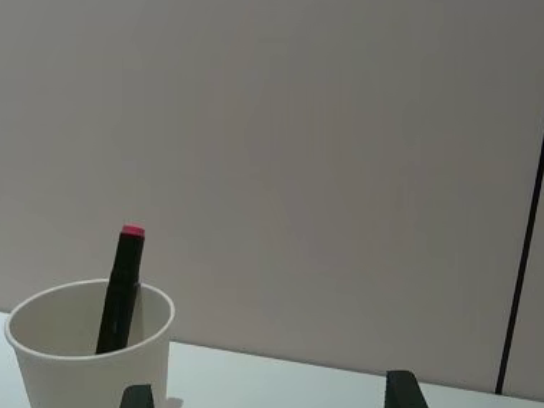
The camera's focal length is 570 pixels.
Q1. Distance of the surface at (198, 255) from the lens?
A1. ~0.452 m.

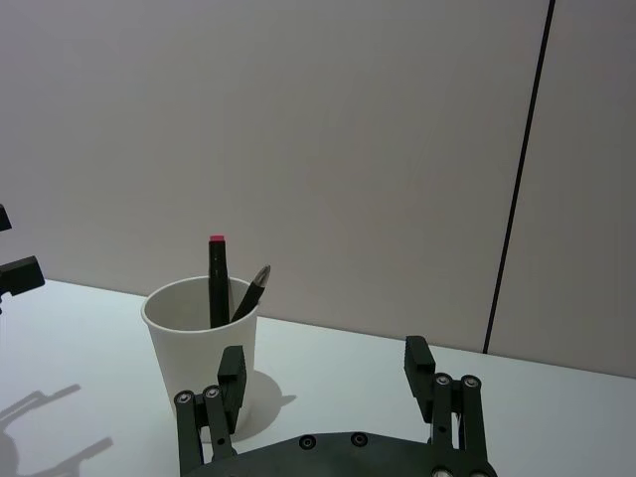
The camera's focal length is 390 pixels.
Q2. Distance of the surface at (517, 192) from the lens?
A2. ~0.355 m.

